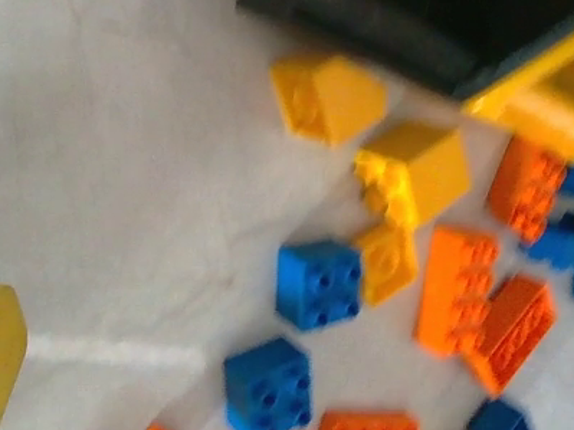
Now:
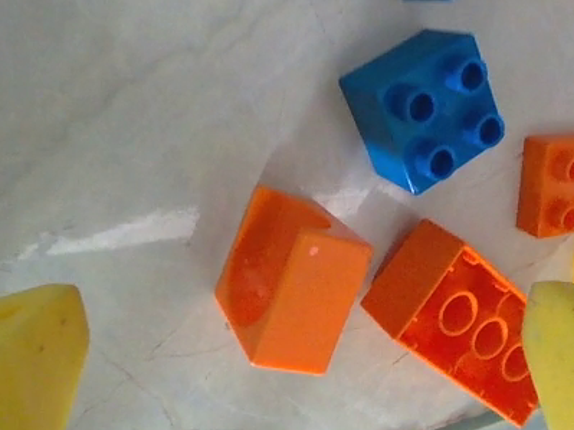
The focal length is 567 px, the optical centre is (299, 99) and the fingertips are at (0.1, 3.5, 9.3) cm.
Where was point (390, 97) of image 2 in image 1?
[254, 388]
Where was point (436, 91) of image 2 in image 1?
[280, 389]
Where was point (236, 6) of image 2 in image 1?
[180, 307]
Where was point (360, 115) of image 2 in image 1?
[230, 385]
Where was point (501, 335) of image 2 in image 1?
out of view
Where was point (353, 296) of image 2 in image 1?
out of view
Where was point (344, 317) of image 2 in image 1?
out of view
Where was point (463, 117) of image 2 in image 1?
[291, 407]
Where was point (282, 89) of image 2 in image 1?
[189, 362]
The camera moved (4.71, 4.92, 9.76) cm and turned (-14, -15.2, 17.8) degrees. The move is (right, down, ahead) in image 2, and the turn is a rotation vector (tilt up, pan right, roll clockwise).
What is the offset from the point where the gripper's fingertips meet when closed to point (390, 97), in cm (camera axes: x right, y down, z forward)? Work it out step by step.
In image 1: (254, 388)
Lens distortion: small
With the camera's turn undone = (254, 388) rotated by (14, 15.2, -17.8) degrees = (467, 215)
Disparity in y = 215 − 97 = 118 px
Pixels from centre = 215 − 99 = 116 px
Depth = (focal length × move down − pixels from centre × move ahead) ÷ disparity = (567 × 4.92 − 116 × 9.76) ÷ 118 = (2789.64 − 1132.16) ÷ 118 = 1657.48 ÷ 118 = 14.0 cm
Right of the camera = (x − centre x) × depth ÷ focal length = (390 − 299) × 14.0 ÷ 567 = 2.2 cm
Down from the camera = (y − centre y) × depth ÷ focal length = (97 − 99) × 14.0 ÷ 567 = 0.0 cm
From the fingertips = (right, down, depth) − fingertips = (2.2, 0.0, 14.0) − (0.1, 3.5, 9.3) = (2.1, -3.5, 4.7) cm
Would the fingertips close on that exact spot? no
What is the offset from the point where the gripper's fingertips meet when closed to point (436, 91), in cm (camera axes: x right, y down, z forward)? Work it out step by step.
In image 1: (280, 389)
Lens distortion: small
With the camera's turn undone = (280, 389) rotated by (14, 15.2, -17.8) degrees = (492, 210)
Disparity in y = 210 − 91 = 119 px
Pixels from centre = 210 − 99 = 111 px
Depth = (focal length × move down − pixels from centre × move ahead) ÷ disparity = (567 × 4.92 − 111 × 9.76) ÷ 119 = (2789.64 − 1083.36) ÷ 119 = 1706.28 ÷ 119 = 14.3 cm
Right of the camera = (x − centre x) × depth ÷ focal length = (436 − 299) × 14.3 ÷ 567 = 3.5 cm
Down from the camera = (y − centre y) × depth ÷ focal length = (91 − 99) × 14.3 ÷ 567 = -0.2 cm
From the fingertips = (right, down, depth) − fingertips = (3.5, -0.2, 14.3) − (0.1, 3.5, 9.3) = (3.4, -3.7, 5.0) cm
Would the fingertips close on that exact spot? no
